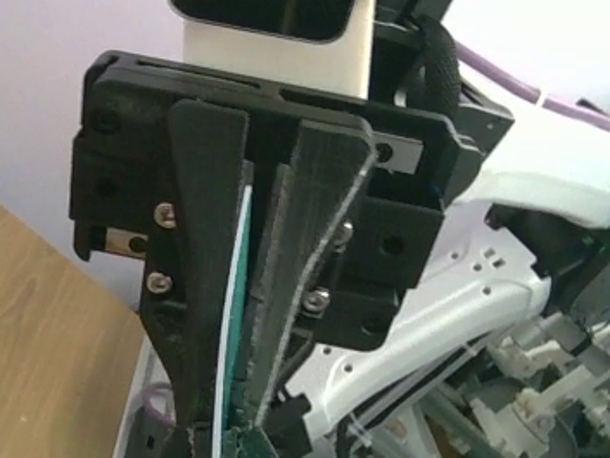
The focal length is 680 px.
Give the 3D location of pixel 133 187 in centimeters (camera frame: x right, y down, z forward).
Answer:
(-4.6, -1.1, 18.0)

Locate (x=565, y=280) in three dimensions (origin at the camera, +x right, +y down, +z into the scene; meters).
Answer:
(0.175, 0.035, 0.487)

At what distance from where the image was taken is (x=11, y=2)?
2.056 ft

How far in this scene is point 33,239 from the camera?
655mm

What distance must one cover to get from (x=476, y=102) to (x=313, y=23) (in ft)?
0.690

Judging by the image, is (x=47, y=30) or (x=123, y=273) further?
(x=123, y=273)

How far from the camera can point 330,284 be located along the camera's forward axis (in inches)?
7.48

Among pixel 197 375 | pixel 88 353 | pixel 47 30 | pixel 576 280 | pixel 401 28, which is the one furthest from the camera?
pixel 47 30

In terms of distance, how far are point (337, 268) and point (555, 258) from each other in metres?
0.334

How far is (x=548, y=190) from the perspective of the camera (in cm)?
40.9

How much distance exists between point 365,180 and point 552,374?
1335 mm

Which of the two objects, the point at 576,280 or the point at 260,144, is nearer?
the point at 260,144

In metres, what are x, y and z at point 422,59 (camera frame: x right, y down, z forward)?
(0.043, -0.063, 0.260)

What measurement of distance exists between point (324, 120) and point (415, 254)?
0.052 m

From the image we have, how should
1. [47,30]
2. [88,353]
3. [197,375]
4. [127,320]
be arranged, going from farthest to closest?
[127,320]
[47,30]
[88,353]
[197,375]

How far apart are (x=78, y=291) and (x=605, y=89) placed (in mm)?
567

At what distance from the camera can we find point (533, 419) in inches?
54.29

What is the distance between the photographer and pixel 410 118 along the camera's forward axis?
0.182 meters

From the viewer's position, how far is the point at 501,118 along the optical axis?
325 mm

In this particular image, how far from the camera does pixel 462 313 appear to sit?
0.474 metres

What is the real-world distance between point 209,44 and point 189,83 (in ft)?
0.055

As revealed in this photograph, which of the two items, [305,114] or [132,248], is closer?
[305,114]

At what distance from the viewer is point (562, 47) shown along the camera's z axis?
70.4cm
